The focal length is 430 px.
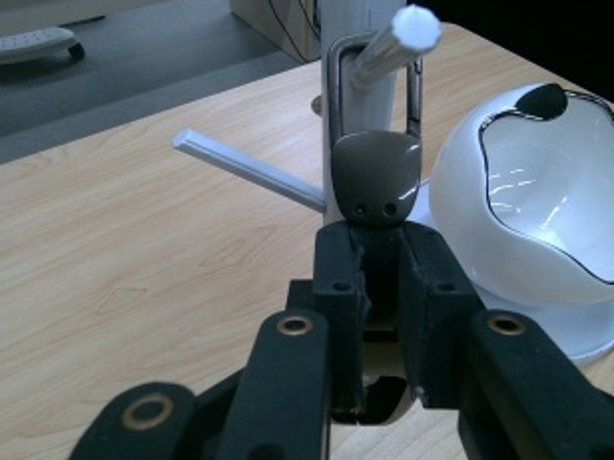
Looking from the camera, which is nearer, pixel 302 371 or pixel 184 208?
pixel 302 371

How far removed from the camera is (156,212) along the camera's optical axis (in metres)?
0.337

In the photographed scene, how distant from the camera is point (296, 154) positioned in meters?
0.383

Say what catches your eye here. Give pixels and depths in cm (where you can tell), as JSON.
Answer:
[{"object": "dark grey metal clip", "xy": [377, 174]}, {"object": "white peg", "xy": [397, 40]}, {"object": "bowl", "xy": [567, 204], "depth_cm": 28.4}]

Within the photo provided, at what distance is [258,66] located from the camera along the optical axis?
164.9cm

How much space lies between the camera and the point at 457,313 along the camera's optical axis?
0.077 metres

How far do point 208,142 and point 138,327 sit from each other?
181mm

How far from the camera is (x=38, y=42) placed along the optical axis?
5.040 ft

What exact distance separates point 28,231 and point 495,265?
0.318 m

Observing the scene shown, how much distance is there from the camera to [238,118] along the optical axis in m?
0.417

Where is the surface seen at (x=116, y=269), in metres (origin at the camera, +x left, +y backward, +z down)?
(0.129, -0.300, 0.027)

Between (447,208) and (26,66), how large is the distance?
188.8 centimetres

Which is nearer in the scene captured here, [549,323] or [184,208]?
[549,323]

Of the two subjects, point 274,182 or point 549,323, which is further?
point 549,323

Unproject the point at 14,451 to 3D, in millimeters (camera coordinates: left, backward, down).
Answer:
(148, -226, 112)

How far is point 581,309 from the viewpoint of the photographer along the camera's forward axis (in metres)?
0.258

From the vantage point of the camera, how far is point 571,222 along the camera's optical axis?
0.282 m

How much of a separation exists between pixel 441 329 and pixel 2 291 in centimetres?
30.8
